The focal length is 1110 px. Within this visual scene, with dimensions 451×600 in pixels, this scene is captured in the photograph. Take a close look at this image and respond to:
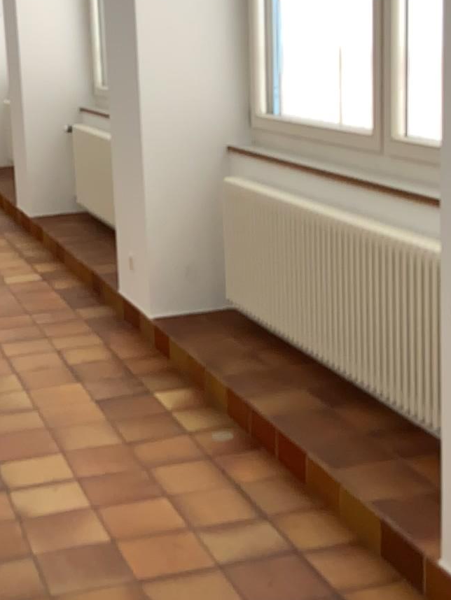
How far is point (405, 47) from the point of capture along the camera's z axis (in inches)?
159

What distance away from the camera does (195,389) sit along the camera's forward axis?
183 inches

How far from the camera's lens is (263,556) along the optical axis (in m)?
3.25

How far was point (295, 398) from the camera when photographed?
4336 millimetres

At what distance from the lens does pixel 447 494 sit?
2978mm

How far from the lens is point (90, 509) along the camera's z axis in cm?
356

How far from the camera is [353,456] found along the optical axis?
374 centimetres

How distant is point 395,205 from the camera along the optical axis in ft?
12.9

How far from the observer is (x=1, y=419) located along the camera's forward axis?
4339 millimetres
